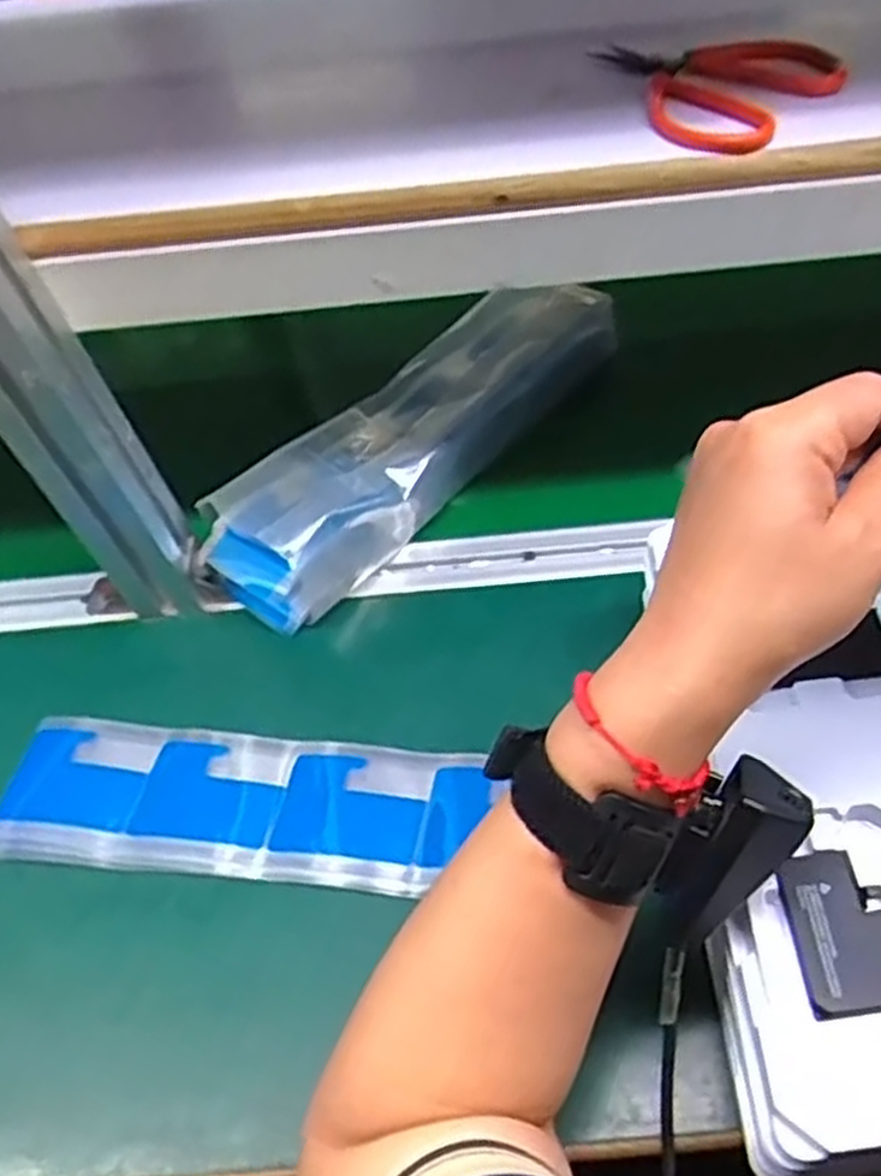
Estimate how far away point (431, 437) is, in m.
0.592
